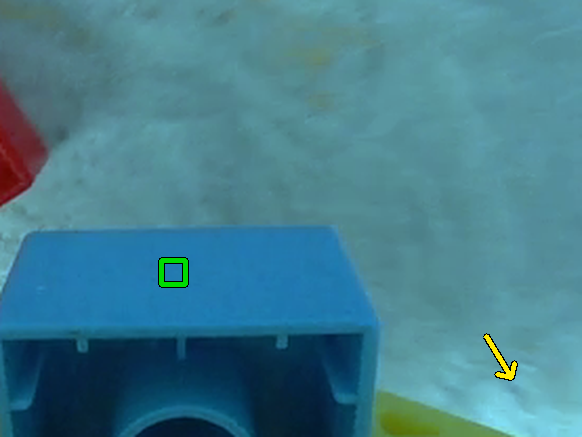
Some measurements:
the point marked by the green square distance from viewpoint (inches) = 3
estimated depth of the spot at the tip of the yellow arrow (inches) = 6
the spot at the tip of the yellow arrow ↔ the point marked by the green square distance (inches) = 3
